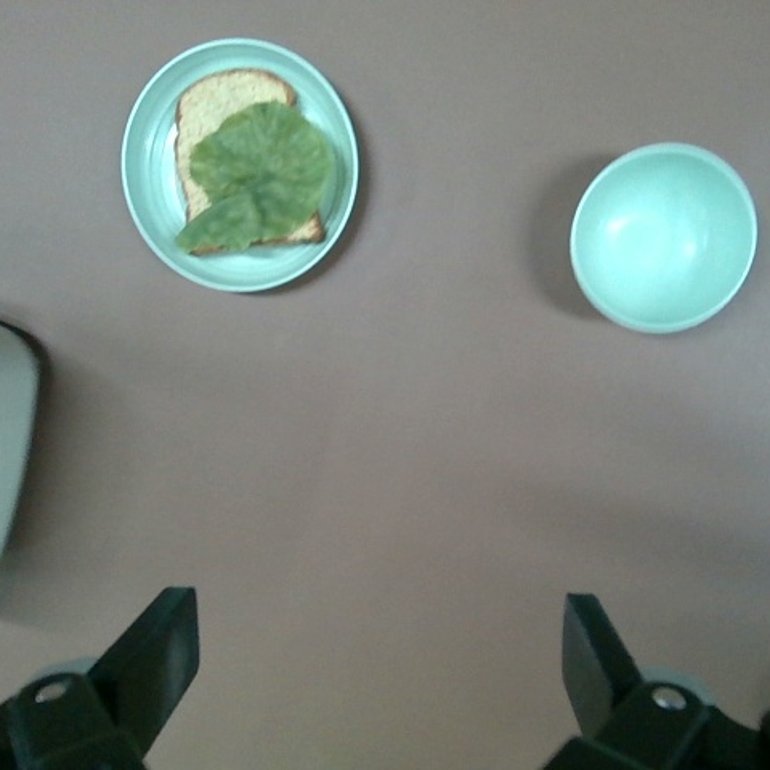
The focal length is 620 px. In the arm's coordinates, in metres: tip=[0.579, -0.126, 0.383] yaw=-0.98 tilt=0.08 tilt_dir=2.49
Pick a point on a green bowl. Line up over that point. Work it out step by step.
Green bowl: at (663, 244)
Going straight down, the gripper lands at: (442, 412)
Error right in the picture ≈ 0.181 m
Error up in the picture ≈ 0.137 m
Picture right, in the arm's axes = (cos(yaw), sin(yaw)) = (cos(-0.98), sin(-0.98)) = (0.557, -0.830)
Picture up, in the arm's axes = (-sin(yaw), cos(yaw)) = (0.830, 0.557)
Move = error right × picture right + error up × picture up = 0.181 × (0.557, -0.830) + 0.137 × (0.830, 0.557) = (0.215, -0.074) m
Target = tip + move = (0.579, -0.126) + (0.215, -0.074) = (0.794, -0.200) m
Length of the move = √(0.215² + (-0.074)²) = 0.227 m
Already lined up (within 0.02 m)? 0.227 ≥ 0.02, so no
